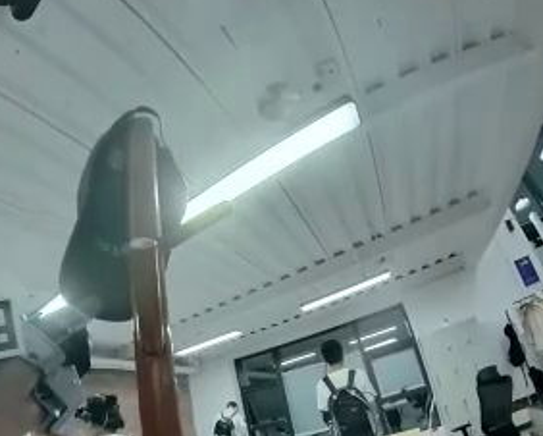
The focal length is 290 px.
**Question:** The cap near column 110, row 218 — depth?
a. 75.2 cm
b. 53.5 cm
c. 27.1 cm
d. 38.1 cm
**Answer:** c

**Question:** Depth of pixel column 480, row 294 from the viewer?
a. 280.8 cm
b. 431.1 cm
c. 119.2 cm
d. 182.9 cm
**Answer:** b

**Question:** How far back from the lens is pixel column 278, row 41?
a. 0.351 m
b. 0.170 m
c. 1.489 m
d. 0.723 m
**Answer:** c

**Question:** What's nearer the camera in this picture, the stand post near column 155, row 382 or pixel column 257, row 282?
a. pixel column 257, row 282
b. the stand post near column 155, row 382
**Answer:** b

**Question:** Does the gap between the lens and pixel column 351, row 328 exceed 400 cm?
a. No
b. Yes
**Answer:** b

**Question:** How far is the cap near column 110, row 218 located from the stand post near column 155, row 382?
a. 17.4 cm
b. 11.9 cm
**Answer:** a

